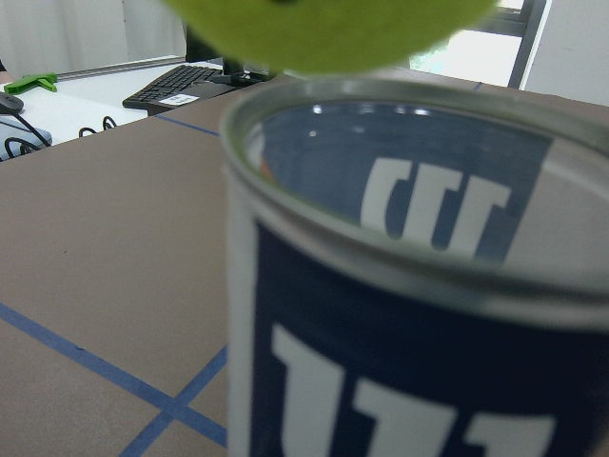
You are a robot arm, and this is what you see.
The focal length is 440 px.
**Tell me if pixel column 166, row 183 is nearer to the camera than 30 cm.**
Nope

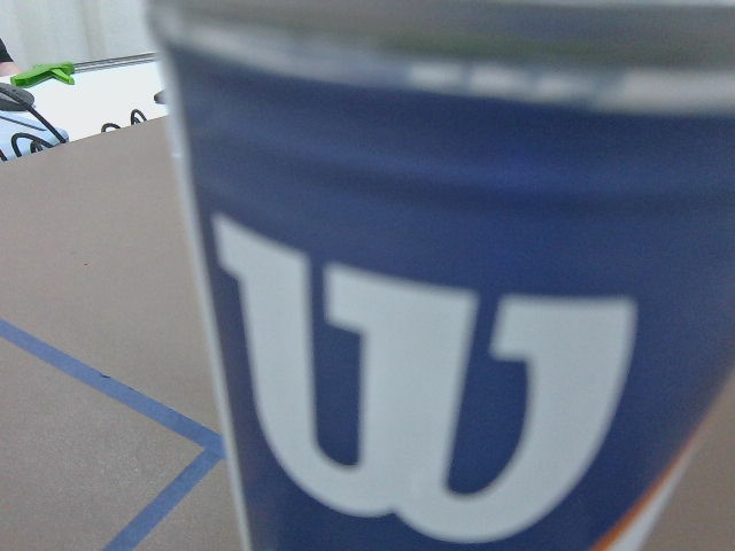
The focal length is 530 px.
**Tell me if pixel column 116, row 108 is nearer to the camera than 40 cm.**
Nope

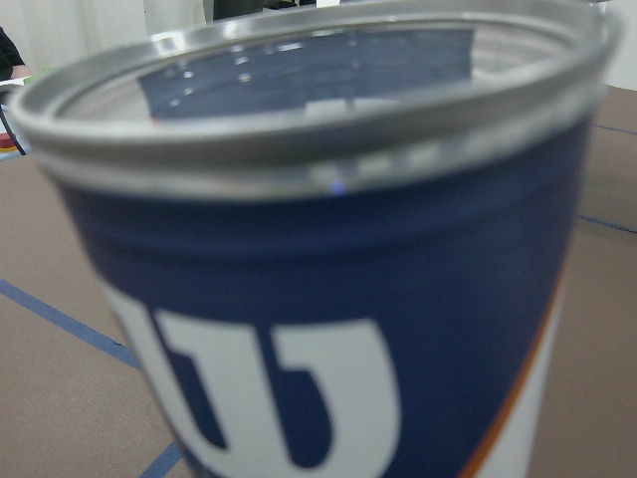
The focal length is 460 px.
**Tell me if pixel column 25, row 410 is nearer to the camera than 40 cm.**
Yep

